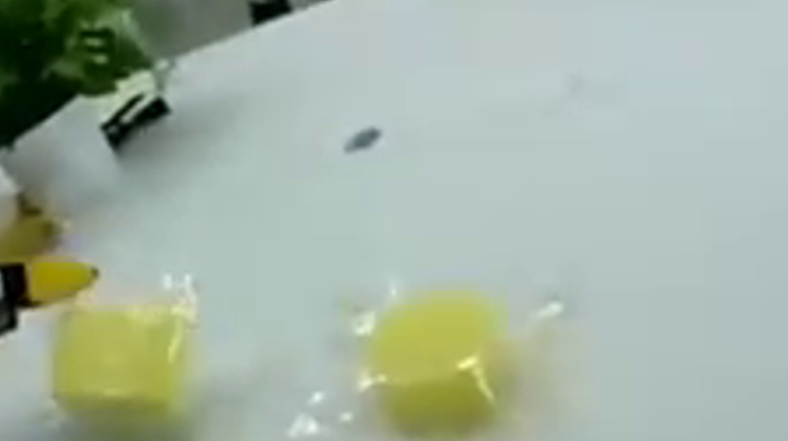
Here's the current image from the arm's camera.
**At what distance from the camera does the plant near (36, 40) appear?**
845 millimeters

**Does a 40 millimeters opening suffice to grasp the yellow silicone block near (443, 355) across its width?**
No

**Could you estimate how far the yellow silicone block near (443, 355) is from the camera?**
368 millimeters

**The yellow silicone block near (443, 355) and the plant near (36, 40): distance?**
705 millimeters

